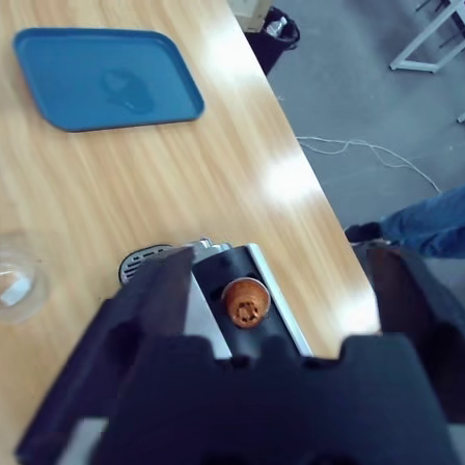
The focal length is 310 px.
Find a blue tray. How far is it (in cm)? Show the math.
Location: (92, 78)
Endpoints: (26, 79), (192, 79)
Span in the image = 192 − 26 = 166 px
Actual span ≈ 23.2 cm
Distance from the camera = focal length × actual span / span in the image = 310 × 23.2 / 166 = 43.3 cm
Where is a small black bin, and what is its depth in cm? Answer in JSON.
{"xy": [268, 47], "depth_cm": 146.6}
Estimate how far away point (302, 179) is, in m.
0.59
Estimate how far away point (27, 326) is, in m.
0.33
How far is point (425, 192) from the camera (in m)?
2.16
